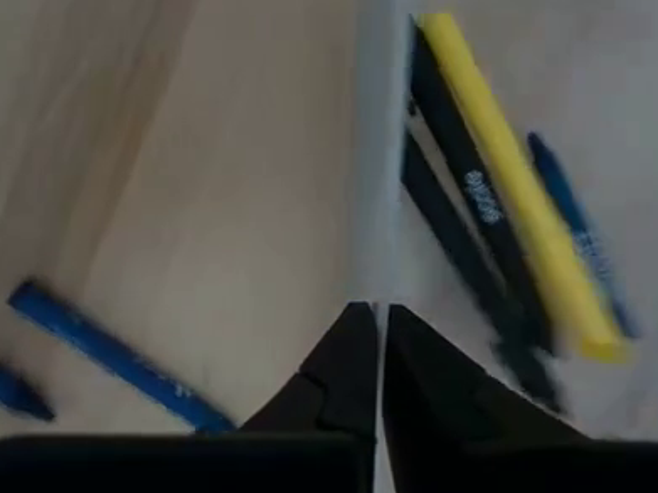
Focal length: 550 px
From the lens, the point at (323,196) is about 18.0cm away.
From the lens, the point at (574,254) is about 16.7cm away.
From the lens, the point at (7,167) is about 14.5cm away.
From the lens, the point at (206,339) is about 17.9cm away.
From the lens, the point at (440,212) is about 17.9cm away.
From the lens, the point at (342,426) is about 6.1cm away.
